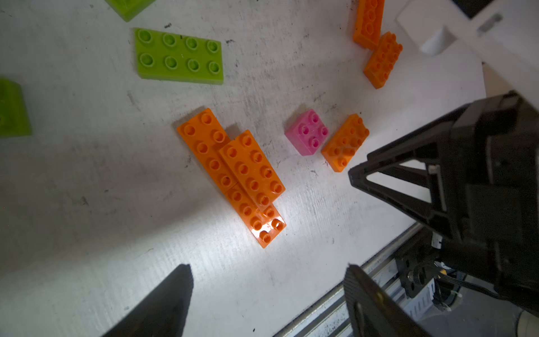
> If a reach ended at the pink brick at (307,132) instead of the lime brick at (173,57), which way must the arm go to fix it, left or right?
Left.
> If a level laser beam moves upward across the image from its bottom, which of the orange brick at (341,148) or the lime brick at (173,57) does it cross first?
The orange brick.
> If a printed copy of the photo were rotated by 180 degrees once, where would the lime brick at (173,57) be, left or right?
Right.
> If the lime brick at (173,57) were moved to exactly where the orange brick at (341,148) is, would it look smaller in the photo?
Yes.
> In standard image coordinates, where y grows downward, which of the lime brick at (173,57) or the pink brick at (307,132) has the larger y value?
The pink brick.
